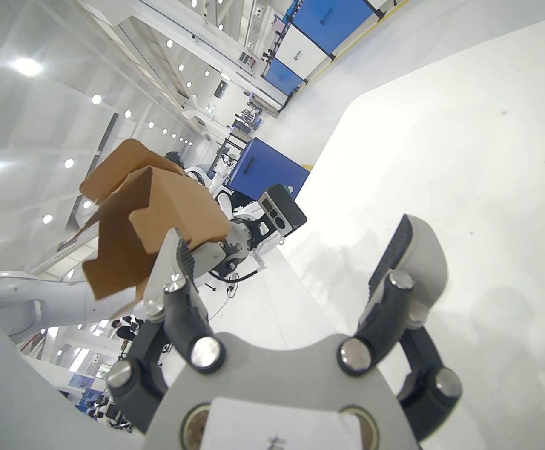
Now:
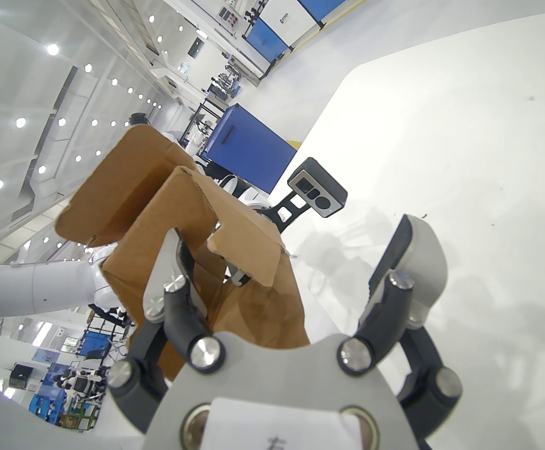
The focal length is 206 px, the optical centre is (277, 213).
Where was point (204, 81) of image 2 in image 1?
[229, 118]
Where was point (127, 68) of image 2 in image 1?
[161, 112]
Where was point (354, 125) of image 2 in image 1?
[356, 149]
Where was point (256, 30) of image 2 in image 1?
[272, 68]
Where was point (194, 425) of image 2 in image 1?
on the gripper
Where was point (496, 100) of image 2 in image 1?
[476, 117]
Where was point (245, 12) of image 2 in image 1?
[262, 54]
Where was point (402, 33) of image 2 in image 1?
[410, 56]
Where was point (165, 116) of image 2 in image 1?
[195, 152]
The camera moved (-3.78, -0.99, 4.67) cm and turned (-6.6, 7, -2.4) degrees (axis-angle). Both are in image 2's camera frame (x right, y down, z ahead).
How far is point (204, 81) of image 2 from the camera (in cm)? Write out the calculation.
Match in image 1: (229, 118)
Lens distortion: small
With the camera's turn undone = (229, 118) rotated by (6.6, -7, 2.4) degrees = (202, 80)
Shift in x = 202 - 204 = -2 px, too small to triangulate
Estimated depth ~ 567.6 cm
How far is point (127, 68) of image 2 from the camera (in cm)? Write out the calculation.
Match in image 1: (161, 112)
Lens distortion: too large to triangulate
Estimated depth ~ 531.6 cm
